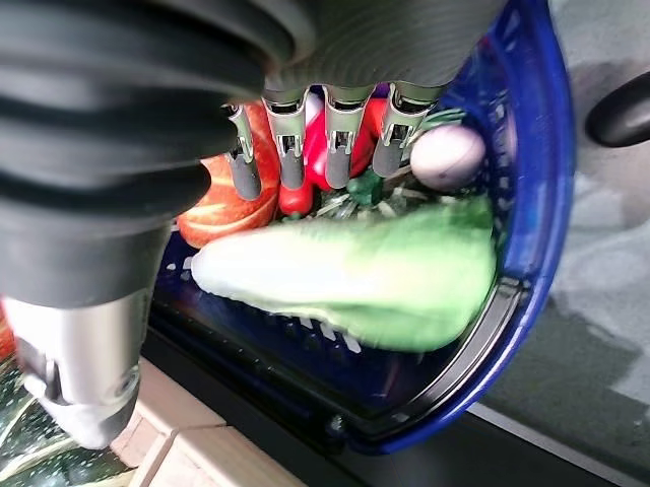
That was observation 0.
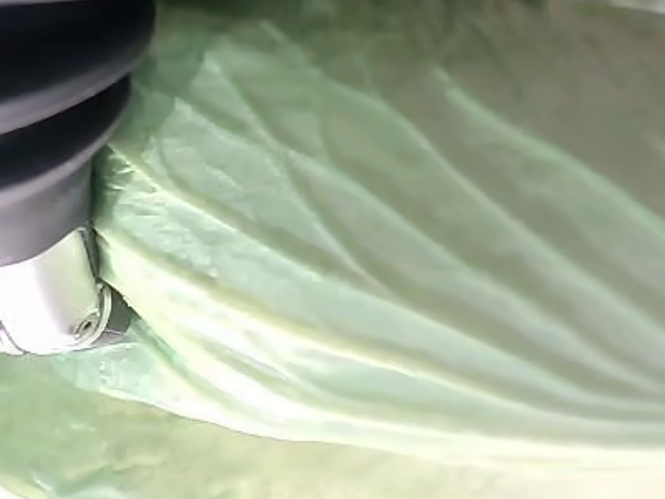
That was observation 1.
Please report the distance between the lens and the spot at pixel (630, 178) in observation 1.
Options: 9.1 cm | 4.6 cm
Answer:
9.1 cm
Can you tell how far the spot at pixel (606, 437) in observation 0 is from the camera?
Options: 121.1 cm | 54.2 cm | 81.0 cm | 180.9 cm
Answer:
54.2 cm
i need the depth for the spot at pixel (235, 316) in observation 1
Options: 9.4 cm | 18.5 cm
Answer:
9.4 cm
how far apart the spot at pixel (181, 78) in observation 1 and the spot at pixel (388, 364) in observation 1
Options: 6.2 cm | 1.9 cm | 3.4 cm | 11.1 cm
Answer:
6.2 cm
